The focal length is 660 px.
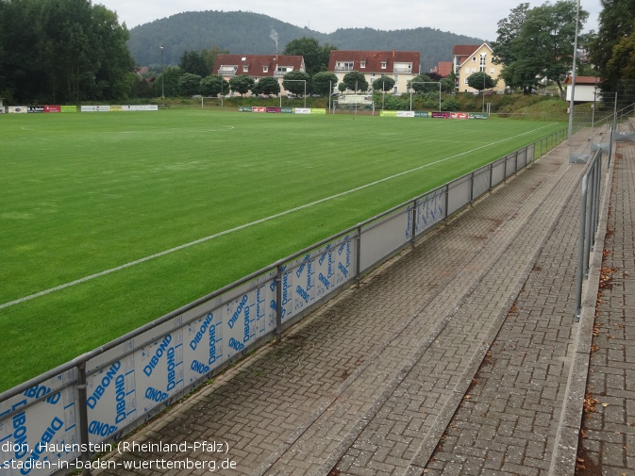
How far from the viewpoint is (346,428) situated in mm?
7044

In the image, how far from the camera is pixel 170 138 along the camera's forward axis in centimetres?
4288

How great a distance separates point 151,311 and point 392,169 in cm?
1988

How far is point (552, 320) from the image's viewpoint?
32.2 feet

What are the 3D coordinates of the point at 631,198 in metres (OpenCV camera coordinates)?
(9.35, -1.18, 19.28)

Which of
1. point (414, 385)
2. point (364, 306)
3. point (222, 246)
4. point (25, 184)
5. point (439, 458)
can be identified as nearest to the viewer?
point (439, 458)

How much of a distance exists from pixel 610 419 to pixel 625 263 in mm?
6392

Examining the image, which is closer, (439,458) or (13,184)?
(439,458)

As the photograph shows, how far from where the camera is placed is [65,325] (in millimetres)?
10052

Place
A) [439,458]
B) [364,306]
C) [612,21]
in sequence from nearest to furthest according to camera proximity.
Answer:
[439,458]
[364,306]
[612,21]

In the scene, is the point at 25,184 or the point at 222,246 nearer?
the point at 222,246

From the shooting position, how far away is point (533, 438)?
20.6 ft

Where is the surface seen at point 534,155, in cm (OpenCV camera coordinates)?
(1164, -446, 3494)

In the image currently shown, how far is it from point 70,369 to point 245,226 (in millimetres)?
10762

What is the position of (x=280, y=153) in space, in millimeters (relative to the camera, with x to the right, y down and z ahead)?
(-1907, -4428, 34518)

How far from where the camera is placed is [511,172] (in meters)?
27.6

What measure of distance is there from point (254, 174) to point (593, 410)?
67.6 feet

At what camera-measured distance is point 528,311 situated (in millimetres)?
10251

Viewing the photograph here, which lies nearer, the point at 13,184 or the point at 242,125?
the point at 13,184

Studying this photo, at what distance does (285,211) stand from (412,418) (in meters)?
12.3

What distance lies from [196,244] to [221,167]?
13.7 meters

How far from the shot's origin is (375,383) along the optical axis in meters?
8.19

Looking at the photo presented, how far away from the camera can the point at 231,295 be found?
332 inches
